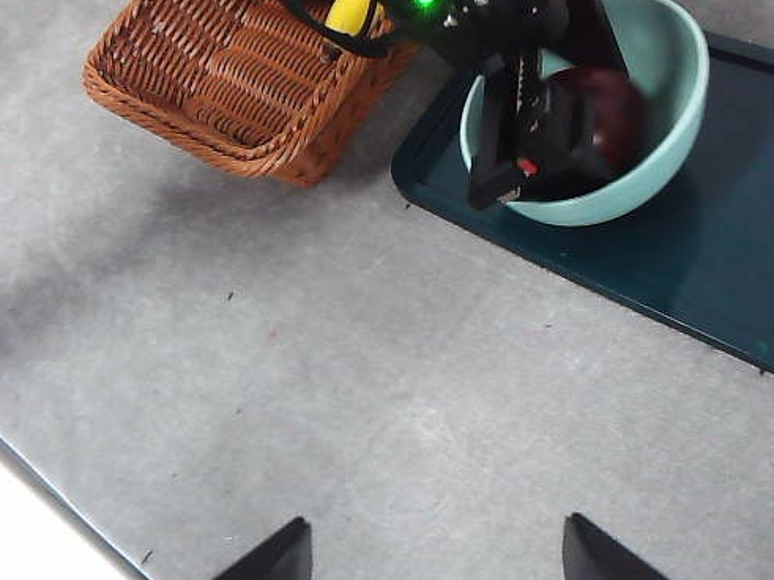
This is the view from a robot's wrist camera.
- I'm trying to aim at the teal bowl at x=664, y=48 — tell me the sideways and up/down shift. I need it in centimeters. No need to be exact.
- right: 11 centimeters, then up: 9 centimeters
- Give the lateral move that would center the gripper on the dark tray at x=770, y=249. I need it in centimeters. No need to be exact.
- right: 16 centimeters
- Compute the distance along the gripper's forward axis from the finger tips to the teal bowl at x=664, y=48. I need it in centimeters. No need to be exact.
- about 27 centimeters
